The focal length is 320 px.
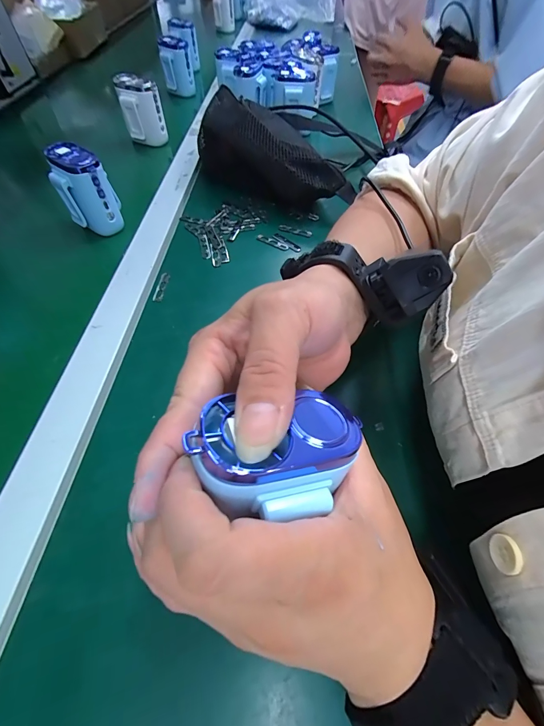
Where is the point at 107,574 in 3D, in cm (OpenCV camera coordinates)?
(-10.5, 13.4, 20.4)

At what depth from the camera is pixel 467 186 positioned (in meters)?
0.228

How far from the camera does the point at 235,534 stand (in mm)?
94

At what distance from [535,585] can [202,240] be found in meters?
0.407

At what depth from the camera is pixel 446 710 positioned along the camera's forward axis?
11.4 cm

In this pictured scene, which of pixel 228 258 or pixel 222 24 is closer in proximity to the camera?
pixel 228 258

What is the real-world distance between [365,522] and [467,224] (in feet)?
0.727

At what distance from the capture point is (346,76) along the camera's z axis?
32.08 inches

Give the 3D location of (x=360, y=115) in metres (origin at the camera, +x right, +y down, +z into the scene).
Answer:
(0.238, -0.662, 0.862)

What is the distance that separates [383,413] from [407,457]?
0.038 meters

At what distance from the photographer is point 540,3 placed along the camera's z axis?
1.637 ft

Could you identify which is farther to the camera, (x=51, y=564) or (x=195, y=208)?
(x=195, y=208)

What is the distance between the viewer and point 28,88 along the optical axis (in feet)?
2.299

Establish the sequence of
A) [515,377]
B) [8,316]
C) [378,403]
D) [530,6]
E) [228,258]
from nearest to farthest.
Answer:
1. [515,377]
2. [378,403]
3. [228,258]
4. [530,6]
5. [8,316]

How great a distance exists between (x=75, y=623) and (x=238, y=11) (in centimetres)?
153.9

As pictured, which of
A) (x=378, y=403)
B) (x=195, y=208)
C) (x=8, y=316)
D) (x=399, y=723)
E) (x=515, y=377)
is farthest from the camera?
(x=8, y=316)

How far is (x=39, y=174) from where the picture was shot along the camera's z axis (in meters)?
0.685

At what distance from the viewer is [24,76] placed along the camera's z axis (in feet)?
2.250

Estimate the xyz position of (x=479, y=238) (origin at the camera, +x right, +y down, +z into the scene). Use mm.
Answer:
(130, -78, 202)

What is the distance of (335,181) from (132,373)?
326 mm

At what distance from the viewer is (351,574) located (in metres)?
0.106

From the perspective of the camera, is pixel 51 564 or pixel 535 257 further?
pixel 51 564

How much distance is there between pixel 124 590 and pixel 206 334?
0.568 ft
